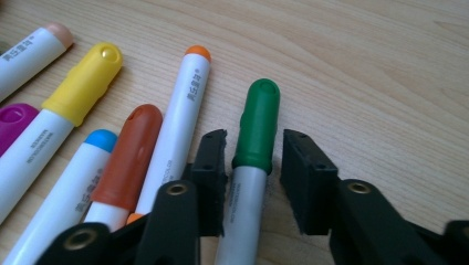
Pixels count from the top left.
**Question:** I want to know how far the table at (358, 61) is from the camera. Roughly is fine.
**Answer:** 14 cm

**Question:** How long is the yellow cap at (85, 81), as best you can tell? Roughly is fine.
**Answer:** 4 cm

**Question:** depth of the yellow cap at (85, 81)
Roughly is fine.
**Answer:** 12 cm

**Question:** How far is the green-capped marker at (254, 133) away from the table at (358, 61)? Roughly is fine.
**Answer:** 9 cm

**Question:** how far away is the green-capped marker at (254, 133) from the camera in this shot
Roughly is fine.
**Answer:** 10 cm

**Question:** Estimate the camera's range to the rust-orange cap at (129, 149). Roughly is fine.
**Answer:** 10 cm

